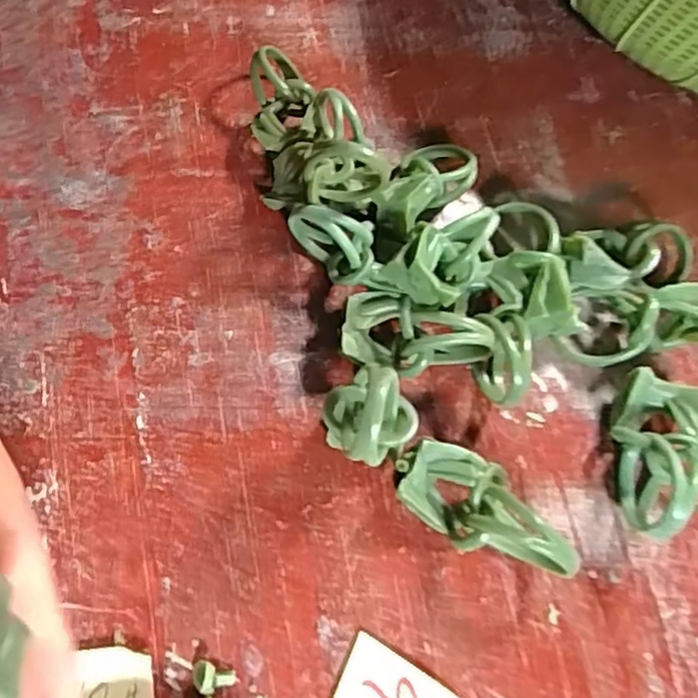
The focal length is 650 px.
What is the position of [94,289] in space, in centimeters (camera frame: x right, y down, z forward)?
(-8.6, -1.9, 20.6)

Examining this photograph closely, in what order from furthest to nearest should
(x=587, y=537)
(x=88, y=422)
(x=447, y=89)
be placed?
(x=447, y=89), (x=587, y=537), (x=88, y=422)

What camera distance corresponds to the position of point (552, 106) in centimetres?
27.2

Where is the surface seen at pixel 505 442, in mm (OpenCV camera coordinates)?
(44, 25, 232)

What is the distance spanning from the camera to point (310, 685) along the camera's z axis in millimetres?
200

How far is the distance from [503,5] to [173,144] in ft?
0.537

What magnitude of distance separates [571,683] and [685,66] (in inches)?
8.00

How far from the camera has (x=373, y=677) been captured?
0.203 meters

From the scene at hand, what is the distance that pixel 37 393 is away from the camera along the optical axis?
0.194 meters

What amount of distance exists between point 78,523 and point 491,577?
0.119 meters

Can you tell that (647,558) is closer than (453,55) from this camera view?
Yes

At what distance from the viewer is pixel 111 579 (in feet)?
0.624

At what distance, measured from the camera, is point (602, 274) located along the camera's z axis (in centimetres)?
23.7

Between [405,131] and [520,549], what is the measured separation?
146 millimetres

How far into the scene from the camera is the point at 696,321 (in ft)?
0.770

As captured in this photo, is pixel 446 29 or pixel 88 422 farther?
pixel 446 29

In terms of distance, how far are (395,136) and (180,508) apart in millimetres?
157

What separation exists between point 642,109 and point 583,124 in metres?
0.028

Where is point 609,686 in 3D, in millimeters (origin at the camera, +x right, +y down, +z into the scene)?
(63, 84, 221)

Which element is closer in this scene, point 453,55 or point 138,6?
point 138,6

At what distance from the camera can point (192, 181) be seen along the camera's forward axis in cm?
22.5

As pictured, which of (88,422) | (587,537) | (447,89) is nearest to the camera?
(88,422)

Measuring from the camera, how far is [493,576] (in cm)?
22.0
